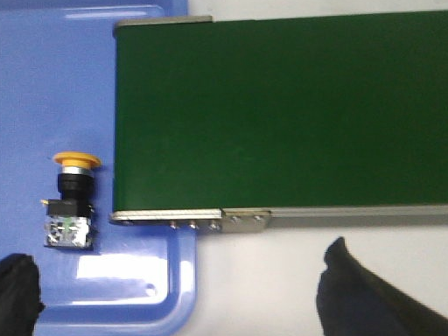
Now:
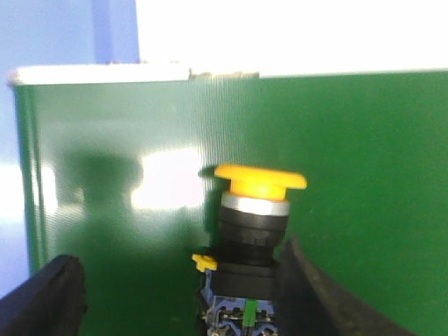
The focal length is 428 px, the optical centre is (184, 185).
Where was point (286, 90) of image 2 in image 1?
[270, 24]
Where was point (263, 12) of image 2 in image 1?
[273, 12]
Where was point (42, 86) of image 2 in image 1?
[130, 24]
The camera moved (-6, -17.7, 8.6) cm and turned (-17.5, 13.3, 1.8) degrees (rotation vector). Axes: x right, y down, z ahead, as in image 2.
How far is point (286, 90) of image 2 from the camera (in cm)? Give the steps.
Same point in image 1: (270, 24)
Lens distortion: small
Without the rotation = (270, 24) rotated by (17.5, -13.3, -1.8) degrees = (167, -147)
Disparity in y = -147 − 90 = -237 px
Pixels from centre = -147 − 185 = -332 px
Depth = (focal length × move down − pixels from centre × move ahead) ÷ disparity = (428 × (-17.7) − (-332) × 8.6) ÷ (-237) = (-7575.6 − (-2855.2)) ÷ (-237) = -4720.4 ÷ (-237) = 19.9 cm
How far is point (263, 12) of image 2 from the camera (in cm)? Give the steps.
Same point in image 1: (273, 12)
Lens distortion: small
Without the rotation = (273, 12) rotated by (17.5, -13.3, -1.8) degrees = (170, -164)
Disparity in y = -164 − 12 = -176 px
Pixels from centre = -164 − 185 = -349 px
Depth = (focal length × move down − pixels from centre × move ahead) ÷ disparity = (428 × (-17.7) − (-349) × 8.6) ÷ (-176) = (-7575.6 − (-3001.4)) ÷ (-176) = -4574.2 ÷ (-176) = 26.0 cm
